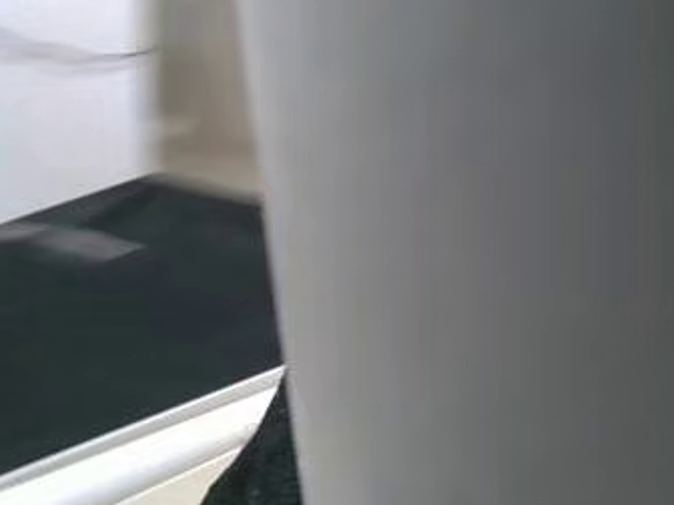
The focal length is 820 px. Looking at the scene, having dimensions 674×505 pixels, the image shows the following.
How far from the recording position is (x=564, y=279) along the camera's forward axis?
48 mm

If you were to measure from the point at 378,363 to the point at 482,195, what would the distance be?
1.6cm

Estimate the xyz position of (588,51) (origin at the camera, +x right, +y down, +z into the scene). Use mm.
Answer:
(14, -11, 43)

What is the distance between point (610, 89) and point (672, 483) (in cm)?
2.6

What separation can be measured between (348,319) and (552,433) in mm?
17

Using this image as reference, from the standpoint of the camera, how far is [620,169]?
0.146ft

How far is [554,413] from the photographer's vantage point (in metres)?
0.051

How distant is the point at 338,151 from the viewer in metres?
0.055

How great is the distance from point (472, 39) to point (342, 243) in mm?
17

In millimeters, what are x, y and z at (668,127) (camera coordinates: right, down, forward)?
(18, -7, 43)

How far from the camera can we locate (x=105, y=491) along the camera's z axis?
39.8 centimetres

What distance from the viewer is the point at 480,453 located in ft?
0.178

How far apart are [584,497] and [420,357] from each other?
14 mm

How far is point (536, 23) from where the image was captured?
0.145 feet

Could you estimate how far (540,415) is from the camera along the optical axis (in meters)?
0.051

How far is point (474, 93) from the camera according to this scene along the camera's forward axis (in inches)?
1.85

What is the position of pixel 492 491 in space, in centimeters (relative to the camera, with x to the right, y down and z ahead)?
(1.1, 1.6, 5.5)
